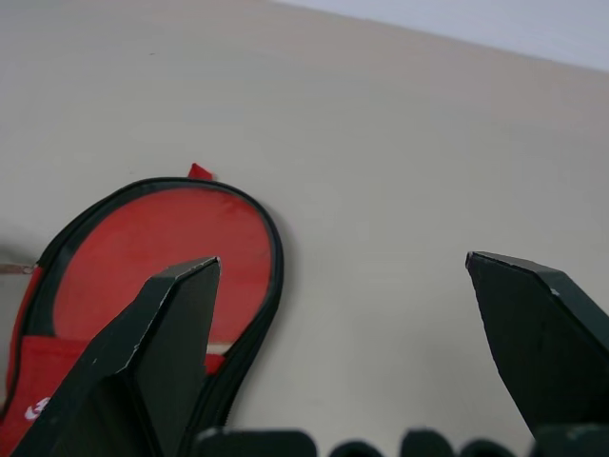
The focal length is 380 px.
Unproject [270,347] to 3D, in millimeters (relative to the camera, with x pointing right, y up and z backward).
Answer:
(-18, -75, -234)

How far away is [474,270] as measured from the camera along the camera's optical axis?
0.323 ft

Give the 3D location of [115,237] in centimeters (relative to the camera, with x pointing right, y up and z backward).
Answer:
(-13.6, -0.7, -27.6)

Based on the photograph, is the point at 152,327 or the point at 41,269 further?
the point at 41,269

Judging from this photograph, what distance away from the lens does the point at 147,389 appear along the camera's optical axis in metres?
0.060

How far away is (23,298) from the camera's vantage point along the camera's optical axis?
0.247 m

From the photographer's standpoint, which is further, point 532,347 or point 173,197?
point 173,197

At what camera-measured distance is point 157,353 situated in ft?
0.209

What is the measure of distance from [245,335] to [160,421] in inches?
6.74

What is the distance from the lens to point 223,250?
10.65 inches

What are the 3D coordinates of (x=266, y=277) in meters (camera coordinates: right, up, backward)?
(-0.023, -0.034, -0.258)

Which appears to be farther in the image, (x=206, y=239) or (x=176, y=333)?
(x=206, y=239)

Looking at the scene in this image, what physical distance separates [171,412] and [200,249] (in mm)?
209

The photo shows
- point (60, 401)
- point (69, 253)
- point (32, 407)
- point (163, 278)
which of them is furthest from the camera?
point (69, 253)

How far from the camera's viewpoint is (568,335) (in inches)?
2.52

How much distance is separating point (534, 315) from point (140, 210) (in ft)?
0.908

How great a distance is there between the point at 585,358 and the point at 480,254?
0.038 metres

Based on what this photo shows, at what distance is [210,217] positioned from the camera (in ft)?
0.943

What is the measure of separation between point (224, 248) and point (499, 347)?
0.212 m

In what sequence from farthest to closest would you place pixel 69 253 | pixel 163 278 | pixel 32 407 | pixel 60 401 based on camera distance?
pixel 69 253
pixel 32 407
pixel 163 278
pixel 60 401

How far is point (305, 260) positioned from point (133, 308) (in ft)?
0.680

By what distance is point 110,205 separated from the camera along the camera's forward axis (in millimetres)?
291

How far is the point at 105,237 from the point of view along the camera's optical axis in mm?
275
